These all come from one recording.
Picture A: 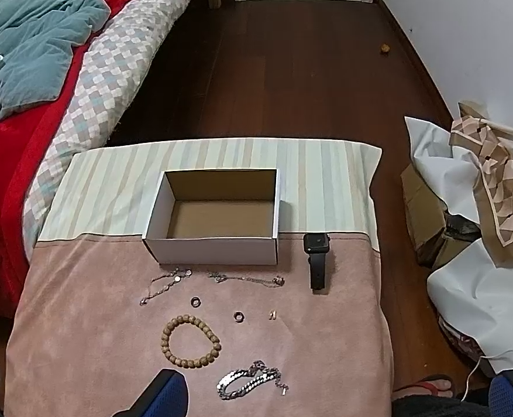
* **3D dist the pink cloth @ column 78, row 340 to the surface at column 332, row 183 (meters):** 0.446
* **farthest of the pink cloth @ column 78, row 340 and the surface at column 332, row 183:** surface at column 332, row 183
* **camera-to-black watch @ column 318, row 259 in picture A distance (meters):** 0.437
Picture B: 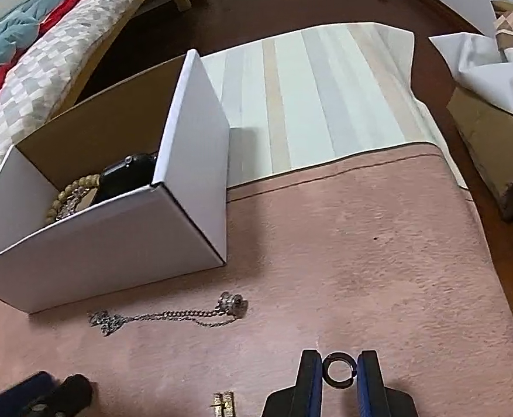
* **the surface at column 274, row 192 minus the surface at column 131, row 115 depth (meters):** -0.035
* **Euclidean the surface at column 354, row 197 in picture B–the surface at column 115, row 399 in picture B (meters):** 0.167
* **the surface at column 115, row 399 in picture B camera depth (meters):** 0.162
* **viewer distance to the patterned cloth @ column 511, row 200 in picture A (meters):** 0.683
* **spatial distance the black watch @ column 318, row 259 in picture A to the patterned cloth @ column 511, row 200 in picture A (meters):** 0.567
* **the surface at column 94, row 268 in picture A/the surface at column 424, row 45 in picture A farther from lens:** surface at column 424, row 45 in picture A
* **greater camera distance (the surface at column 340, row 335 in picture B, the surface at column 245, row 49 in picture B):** surface at column 245, row 49 in picture B
